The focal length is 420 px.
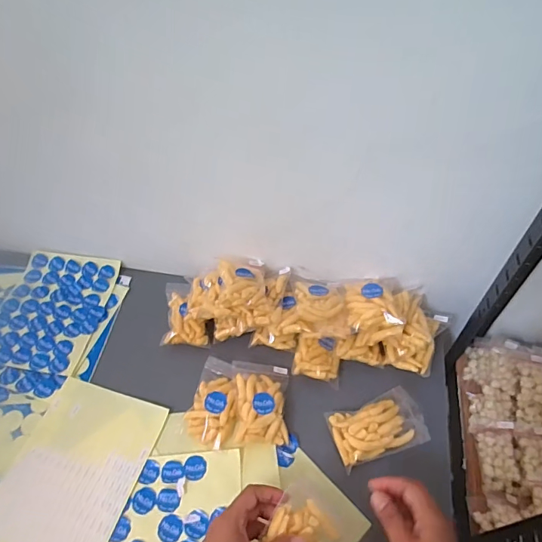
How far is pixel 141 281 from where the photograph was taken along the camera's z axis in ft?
2.31

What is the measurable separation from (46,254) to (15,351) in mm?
178

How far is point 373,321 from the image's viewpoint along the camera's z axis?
1.758 ft

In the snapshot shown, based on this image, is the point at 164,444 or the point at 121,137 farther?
the point at 121,137

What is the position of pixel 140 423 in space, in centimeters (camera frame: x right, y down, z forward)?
(-17.3, 20.2, 55.4)

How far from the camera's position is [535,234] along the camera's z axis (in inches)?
16.91

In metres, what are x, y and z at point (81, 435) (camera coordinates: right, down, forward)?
(-0.250, 0.218, 0.555)

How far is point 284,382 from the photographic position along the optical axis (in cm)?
57.7

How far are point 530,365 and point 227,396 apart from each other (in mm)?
410

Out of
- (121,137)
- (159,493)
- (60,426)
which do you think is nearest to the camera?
(159,493)

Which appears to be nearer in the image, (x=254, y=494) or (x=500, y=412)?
(x=254, y=494)

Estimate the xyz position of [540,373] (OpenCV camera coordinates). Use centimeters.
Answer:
(35.6, 13.6, 56.0)

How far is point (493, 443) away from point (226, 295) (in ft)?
1.25

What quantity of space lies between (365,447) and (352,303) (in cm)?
18.0

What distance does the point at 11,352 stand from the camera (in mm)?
620

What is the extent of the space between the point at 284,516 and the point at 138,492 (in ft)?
0.63

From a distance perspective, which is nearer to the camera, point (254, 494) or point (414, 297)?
point (254, 494)

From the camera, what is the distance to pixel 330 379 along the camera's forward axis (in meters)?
0.57

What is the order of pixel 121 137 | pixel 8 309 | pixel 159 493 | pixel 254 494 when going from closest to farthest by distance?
pixel 254 494 < pixel 159 493 < pixel 8 309 < pixel 121 137

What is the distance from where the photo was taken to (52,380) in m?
0.60

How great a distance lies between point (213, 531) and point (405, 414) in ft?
0.88

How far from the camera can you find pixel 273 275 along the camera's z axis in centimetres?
63.0

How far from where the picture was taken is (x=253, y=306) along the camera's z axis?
1.823 ft
